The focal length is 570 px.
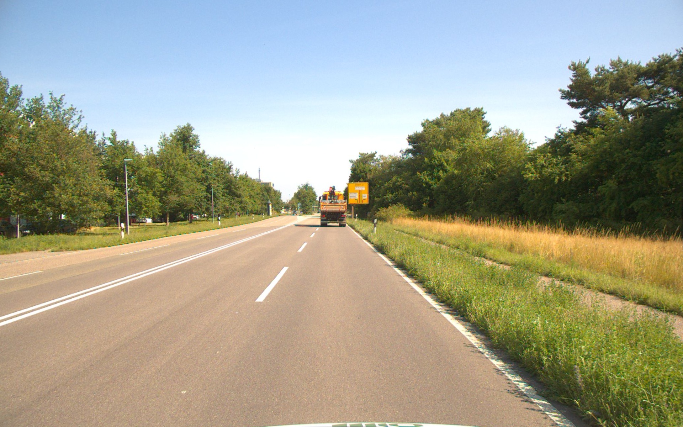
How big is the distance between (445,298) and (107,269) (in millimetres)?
9393

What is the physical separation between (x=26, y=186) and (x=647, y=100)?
160 ft

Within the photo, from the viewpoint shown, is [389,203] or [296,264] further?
[389,203]

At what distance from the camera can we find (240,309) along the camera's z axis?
8875 millimetres

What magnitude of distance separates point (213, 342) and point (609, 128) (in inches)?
1675

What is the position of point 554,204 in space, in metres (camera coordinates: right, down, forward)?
(16.90, -0.44, 46.89)

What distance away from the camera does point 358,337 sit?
6976 mm

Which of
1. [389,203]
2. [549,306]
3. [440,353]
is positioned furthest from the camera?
[389,203]

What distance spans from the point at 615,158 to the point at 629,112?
8497mm

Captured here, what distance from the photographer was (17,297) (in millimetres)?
10106

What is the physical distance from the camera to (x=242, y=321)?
26.2 feet

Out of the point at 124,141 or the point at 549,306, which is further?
the point at 124,141

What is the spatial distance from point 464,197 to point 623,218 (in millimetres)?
24056

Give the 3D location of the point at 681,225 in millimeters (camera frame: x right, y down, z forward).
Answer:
(21499, 952, 36989)

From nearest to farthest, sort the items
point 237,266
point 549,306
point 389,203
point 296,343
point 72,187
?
point 296,343, point 549,306, point 237,266, point 72,187, point 389,203

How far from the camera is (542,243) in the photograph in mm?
19156

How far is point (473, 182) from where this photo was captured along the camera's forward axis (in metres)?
60.9

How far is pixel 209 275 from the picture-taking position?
1314cm

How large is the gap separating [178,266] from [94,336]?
8.54m

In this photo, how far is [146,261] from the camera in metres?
17.4

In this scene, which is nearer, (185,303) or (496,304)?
(496,304)

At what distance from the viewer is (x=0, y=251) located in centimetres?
2523

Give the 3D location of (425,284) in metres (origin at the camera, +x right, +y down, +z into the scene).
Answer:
(1.61, 1.45, 11.75)
